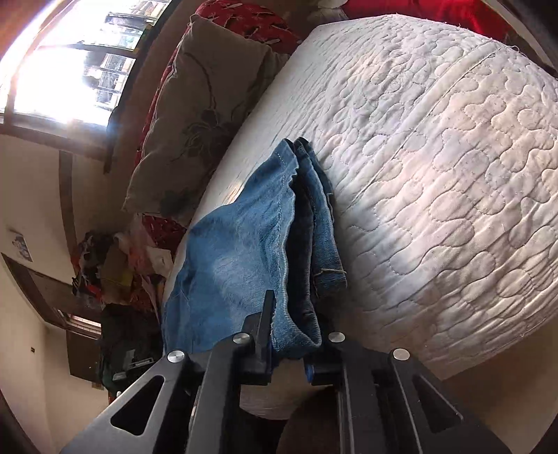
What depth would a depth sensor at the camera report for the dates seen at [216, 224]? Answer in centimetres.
I can't spot any dates.
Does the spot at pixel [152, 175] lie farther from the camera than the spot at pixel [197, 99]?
yes
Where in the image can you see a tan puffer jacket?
I can't see the tan puffer jacket here.
